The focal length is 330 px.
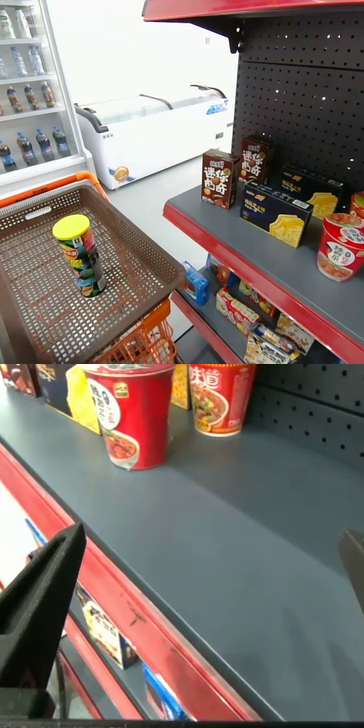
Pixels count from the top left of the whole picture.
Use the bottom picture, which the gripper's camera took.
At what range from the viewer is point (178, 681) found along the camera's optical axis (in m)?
0.228

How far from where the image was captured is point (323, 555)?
0.257 m

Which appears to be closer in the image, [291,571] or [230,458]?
[291,571]

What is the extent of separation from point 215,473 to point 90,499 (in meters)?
0.131

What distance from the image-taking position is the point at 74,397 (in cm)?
43.4

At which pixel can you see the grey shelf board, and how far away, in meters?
(274, 575), 0.245 meters

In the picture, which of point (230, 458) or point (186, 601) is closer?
point (186, 601)

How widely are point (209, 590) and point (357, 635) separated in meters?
0.102

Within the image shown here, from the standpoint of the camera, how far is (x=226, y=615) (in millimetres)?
225

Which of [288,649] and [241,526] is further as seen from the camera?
[241,526]

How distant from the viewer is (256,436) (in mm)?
430

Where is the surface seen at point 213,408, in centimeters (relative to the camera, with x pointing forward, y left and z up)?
(41.8, -4.1, 17.5)

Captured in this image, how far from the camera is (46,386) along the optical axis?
0.479 m

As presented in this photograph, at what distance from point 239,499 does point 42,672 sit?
0.253 m

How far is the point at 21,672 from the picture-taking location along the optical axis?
0.250ft

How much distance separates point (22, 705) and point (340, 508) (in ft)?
1.027

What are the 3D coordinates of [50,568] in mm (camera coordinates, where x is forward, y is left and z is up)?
(96, 38, -6)

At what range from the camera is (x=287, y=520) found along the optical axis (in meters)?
0.287
